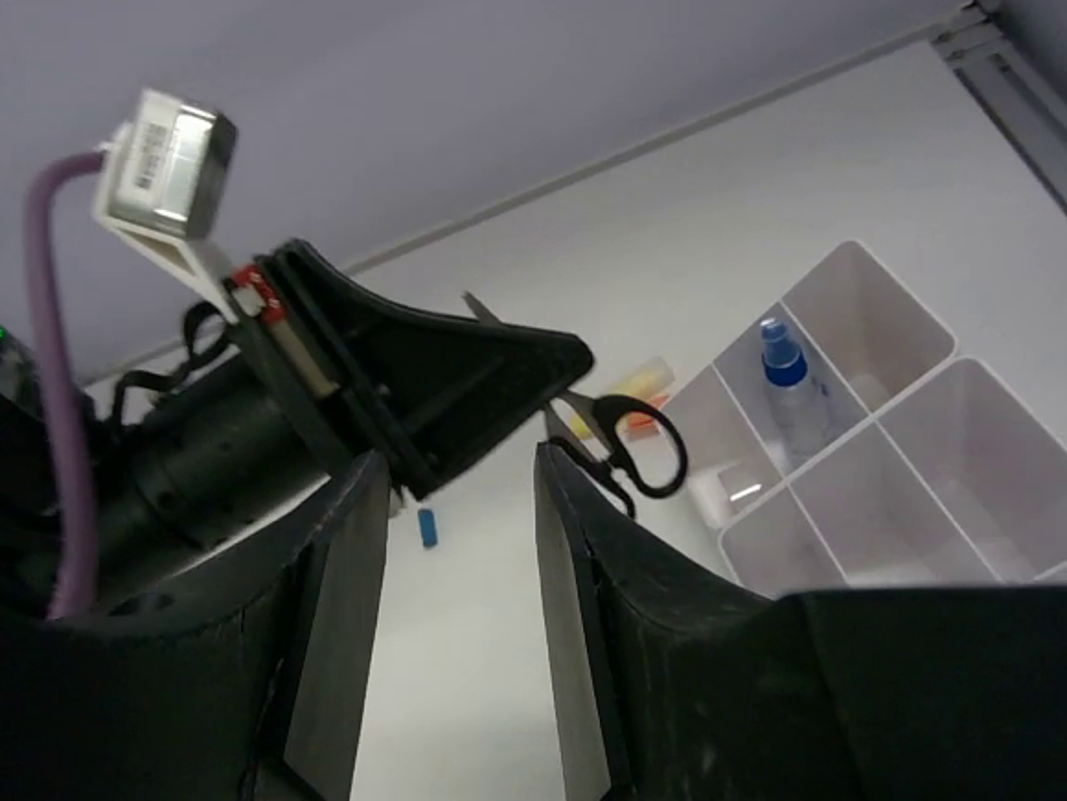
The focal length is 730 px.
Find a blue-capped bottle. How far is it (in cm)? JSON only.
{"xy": [799, 398], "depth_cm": 41.4}
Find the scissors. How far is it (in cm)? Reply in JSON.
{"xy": [606, 411], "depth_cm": 28.6}
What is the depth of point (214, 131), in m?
0.228
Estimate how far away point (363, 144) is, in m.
0.759
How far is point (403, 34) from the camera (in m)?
0.669
